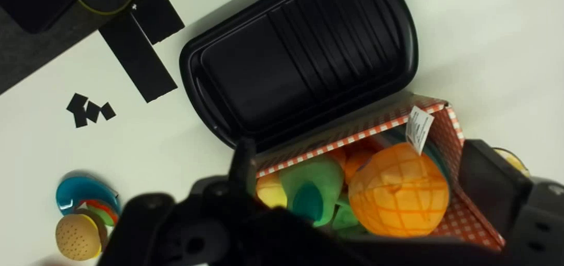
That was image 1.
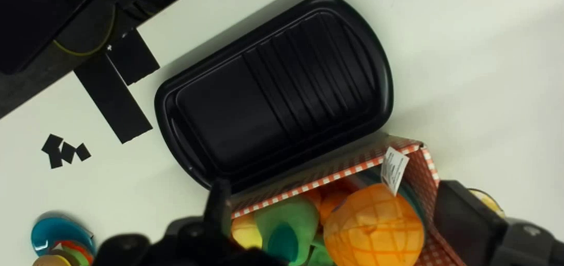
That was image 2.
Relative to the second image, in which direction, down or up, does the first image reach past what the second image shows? down
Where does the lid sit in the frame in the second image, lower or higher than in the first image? lower
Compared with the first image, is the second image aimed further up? yes
